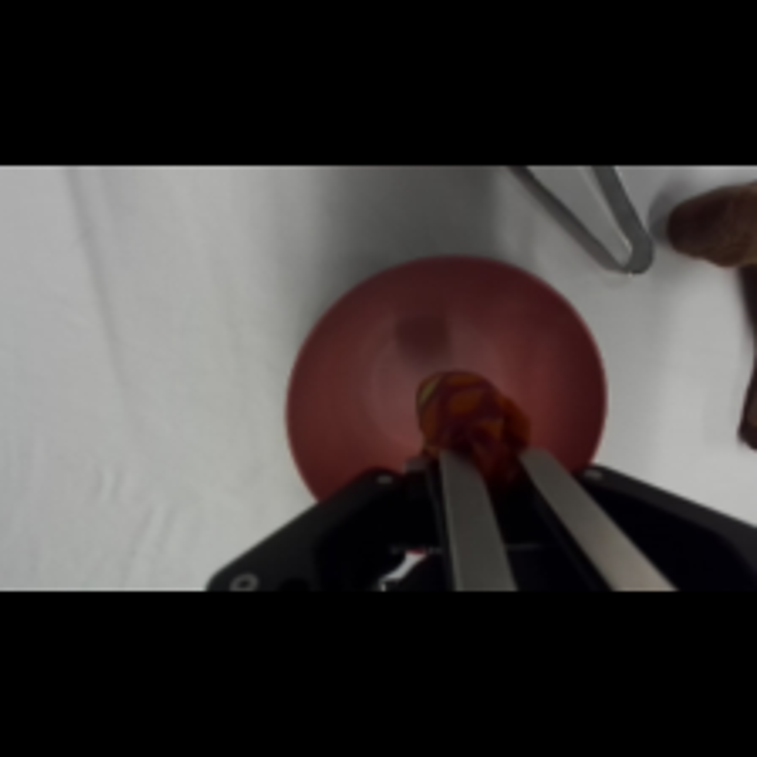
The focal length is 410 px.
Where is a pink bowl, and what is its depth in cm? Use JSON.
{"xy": [376, 376], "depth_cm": 27.4}
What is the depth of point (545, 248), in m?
0.255
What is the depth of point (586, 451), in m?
0.236
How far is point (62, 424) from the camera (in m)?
0.285
